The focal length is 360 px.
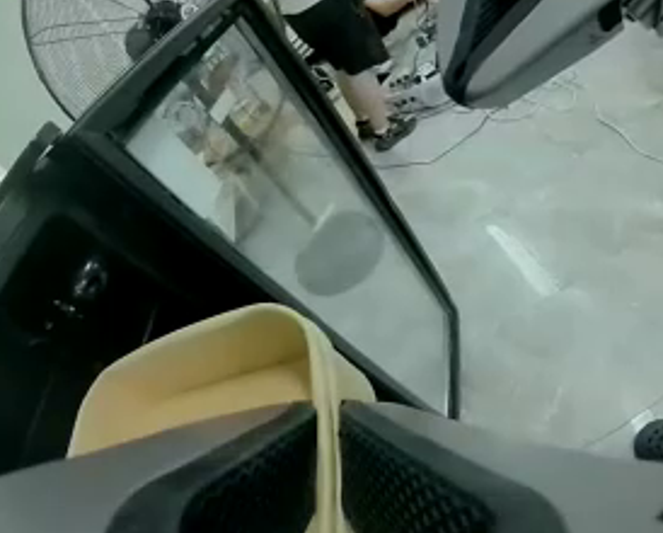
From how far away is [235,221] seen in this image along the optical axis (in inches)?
15.84

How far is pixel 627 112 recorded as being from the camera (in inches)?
44.44

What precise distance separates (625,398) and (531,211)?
66.4 cm

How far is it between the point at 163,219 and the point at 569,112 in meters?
1.618

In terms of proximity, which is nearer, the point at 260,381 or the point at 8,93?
the point at 260,381

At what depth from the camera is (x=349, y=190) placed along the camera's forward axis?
67.7 centimetres

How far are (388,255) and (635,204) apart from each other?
0.898 meters

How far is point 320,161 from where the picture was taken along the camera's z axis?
0.603m

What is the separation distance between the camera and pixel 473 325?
1.097 meters

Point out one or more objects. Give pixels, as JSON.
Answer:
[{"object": "thin cream wall", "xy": [325, 497]}]

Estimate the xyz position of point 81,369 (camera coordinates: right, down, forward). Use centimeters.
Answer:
(-25.0, 11.0, 32.3)

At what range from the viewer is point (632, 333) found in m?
0.834

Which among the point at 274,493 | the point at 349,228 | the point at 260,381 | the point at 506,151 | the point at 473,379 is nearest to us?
the point at 274,493

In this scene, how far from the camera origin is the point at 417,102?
5.662 ft

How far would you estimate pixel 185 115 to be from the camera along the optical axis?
0.351 m

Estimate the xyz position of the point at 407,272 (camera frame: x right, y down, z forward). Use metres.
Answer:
(0.179, 0.016, 0.853)

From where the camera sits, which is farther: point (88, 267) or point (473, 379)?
point (473, 379)

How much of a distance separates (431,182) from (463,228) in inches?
11.63
